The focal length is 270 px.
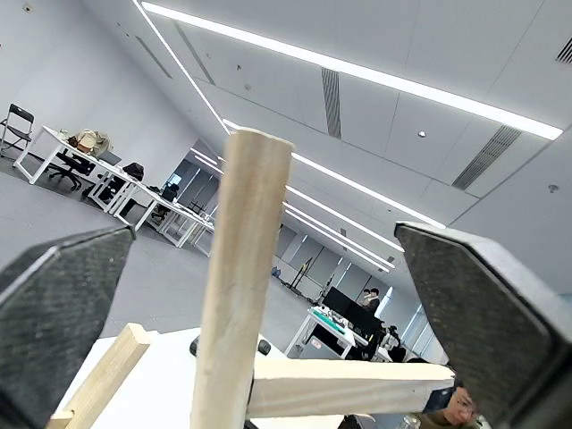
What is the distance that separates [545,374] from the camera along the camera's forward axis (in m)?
0.06

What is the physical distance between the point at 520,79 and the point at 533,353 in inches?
94.79

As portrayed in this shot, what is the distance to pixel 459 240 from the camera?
7.2 cm

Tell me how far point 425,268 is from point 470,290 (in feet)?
0.05

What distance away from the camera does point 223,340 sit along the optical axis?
0.340 ft

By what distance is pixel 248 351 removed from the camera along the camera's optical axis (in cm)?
10.9

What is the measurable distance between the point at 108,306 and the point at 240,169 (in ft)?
0.21

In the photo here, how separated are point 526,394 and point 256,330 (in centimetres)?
8.0

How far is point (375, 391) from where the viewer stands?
0.16 m

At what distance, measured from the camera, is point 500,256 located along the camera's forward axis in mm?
68

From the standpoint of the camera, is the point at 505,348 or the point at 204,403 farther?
the point at 204,403

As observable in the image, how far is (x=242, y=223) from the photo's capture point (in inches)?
3.67

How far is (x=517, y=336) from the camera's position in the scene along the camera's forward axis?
0.06 m

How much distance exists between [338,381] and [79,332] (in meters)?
0.13

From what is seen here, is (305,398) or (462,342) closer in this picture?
(462,342)

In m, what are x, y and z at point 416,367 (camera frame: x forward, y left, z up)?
(0.180, -0.091, -0.097)

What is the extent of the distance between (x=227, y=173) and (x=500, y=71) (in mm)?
2395

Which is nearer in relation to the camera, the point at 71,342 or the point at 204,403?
the point at 71,342

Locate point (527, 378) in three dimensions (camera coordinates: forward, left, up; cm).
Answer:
(6.0, -5.6, -3.5)

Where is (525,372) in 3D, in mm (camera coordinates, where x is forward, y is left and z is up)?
(60, -55, -34)

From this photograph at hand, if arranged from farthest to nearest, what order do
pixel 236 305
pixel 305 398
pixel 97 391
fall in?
pixel 97 391, pixel 305 398, pixel 236 305

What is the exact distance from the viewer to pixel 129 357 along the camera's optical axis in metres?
0.21

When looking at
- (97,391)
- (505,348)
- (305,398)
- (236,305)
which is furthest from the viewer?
(97,391)
